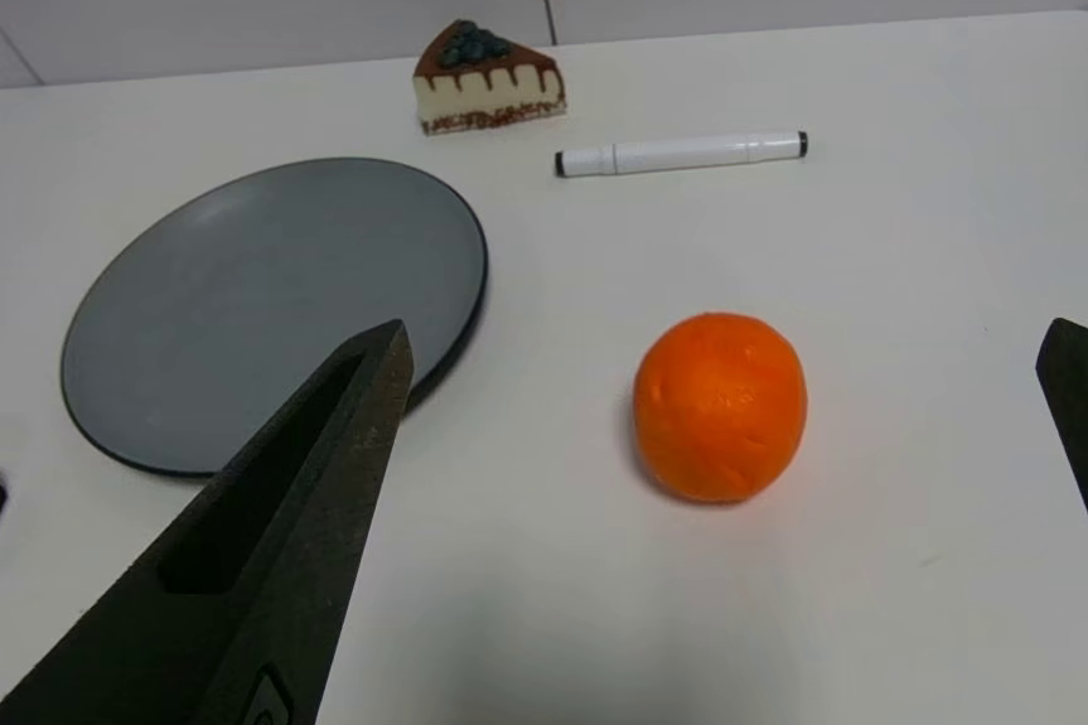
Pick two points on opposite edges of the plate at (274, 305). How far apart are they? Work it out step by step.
Physical size ≈ 22.5 cm
Opposite edges: (61, 387), (482, 230)
Apparent size = √((482 − 61)² + (387 − 230)²) = 449 px
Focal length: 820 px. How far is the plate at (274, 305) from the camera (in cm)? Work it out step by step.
Depth = focal length × physical size ÷ apparent size = 820 × 22.5 ÷ 449 = 41.1 cm
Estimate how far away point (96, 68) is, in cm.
61.0
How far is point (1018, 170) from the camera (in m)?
0.48
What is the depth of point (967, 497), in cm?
36.1
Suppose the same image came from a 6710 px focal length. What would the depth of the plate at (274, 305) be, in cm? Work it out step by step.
Depth = focal length × physical size ÷ apparent size = 6710 × 22.5 ÷ 449 = 336.2 cm
